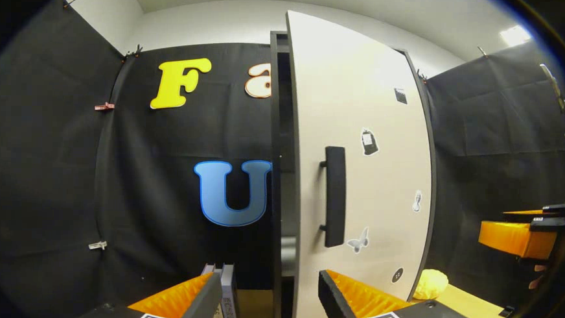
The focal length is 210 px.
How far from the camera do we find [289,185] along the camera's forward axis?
1.266 ft

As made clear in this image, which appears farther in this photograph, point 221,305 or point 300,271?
point 221,305

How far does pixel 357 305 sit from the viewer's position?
0.080 meters

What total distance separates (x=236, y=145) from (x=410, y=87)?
2.229 feet

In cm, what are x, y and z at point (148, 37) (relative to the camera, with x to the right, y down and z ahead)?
(-78.3, -87.1, 85.7)

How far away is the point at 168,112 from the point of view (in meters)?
0.818

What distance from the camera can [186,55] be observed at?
2.892ft

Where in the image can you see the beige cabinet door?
(357,186)

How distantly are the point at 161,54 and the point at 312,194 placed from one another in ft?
3.745

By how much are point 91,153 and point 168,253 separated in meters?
0.628

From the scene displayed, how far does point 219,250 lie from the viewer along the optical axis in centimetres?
76.6

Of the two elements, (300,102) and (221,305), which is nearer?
(300,102)

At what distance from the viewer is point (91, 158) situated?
62.0 cm

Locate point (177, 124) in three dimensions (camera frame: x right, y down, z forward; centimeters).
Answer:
(-45.8, -18.2, 81.8)

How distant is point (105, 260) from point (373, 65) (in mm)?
1252

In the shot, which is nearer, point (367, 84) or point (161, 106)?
point (367, 84)

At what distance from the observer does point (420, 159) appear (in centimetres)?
38.3

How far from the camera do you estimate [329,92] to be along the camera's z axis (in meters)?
0.310
